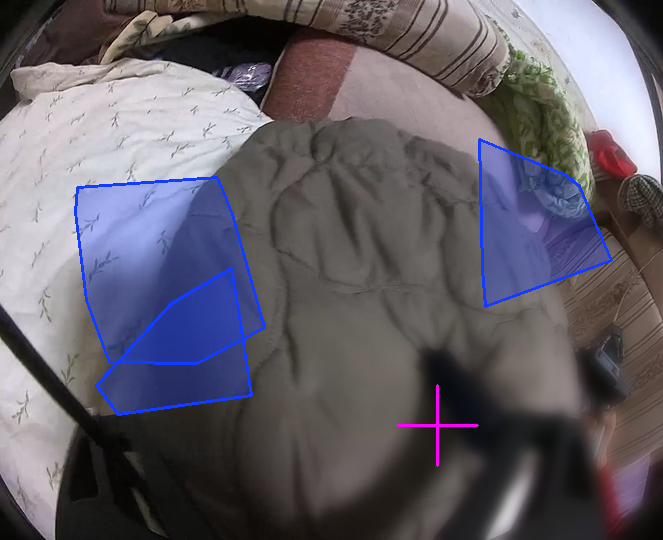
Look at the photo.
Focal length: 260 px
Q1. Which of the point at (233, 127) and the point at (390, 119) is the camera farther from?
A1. The point at (390, 119).

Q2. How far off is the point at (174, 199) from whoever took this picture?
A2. 18 cm.

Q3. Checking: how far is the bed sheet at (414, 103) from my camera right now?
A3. 33 cm.

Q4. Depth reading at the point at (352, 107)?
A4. 32 cm.

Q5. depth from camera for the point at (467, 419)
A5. 7 cm.

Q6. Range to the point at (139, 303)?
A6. 13 cm.

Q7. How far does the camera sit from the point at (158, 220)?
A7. 16 cm.

